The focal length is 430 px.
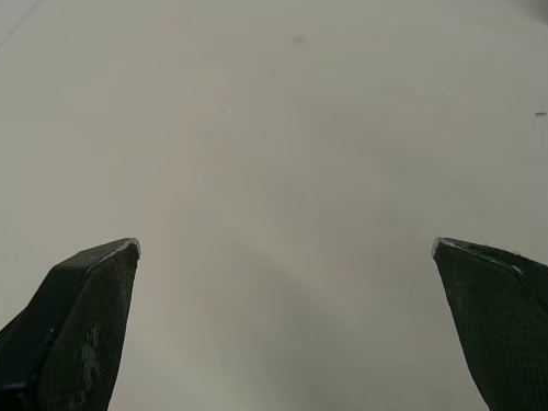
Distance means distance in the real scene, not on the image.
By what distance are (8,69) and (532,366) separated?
28.4 centimetres

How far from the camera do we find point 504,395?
0.251 feet

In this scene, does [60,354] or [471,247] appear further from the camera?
[471,247]

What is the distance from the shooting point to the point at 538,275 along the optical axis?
7.3cm

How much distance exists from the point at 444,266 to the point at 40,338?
83 millimetres

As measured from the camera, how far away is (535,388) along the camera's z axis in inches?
2.71

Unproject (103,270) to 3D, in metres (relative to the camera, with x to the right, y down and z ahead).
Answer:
(-0.031, 0.012, 0.076)

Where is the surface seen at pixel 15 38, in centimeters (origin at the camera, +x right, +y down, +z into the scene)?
(-15.6, -10.1, 24.9)

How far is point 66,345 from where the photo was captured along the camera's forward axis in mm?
60

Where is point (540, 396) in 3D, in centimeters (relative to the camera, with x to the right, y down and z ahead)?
(4.1, 2.9, 6.8)

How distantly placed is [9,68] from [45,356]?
0.248m

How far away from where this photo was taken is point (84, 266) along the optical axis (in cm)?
7.2

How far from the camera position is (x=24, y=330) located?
59 mm

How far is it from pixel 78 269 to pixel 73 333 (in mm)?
13

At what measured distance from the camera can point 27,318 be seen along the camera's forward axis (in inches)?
2.39

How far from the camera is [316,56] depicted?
0.205m

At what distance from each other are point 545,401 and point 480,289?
0.074 ft

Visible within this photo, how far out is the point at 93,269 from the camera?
0.239 ft

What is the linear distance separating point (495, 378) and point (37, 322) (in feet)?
0.256
